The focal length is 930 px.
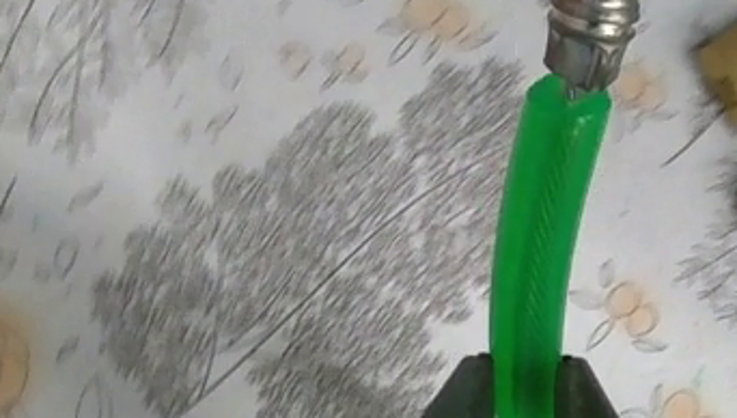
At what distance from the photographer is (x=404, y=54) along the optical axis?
248 millimetres

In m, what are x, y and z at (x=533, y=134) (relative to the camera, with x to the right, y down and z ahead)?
(0.023, -0.010, 0.129)

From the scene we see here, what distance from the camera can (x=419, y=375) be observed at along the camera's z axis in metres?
0.244

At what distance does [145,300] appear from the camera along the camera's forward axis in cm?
23.9

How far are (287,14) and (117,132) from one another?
0.051 metres

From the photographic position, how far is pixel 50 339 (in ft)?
0.775

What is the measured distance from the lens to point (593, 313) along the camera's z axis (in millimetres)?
250

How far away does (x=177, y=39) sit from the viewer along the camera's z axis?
0.242 metres

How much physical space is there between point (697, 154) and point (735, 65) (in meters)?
0.027

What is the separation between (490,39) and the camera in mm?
250

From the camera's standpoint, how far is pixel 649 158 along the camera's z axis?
25.4 cm

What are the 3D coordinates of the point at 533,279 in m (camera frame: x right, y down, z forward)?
(0.024, 0.010, 0.131)

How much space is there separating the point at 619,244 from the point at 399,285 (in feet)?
0.205

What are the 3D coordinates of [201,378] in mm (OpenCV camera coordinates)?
(-40, 42, 239)

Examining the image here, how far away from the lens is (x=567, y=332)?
249 millimetres

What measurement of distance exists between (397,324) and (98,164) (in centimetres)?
8.3

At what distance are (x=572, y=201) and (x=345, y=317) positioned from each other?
124mm

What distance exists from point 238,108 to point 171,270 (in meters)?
0.043
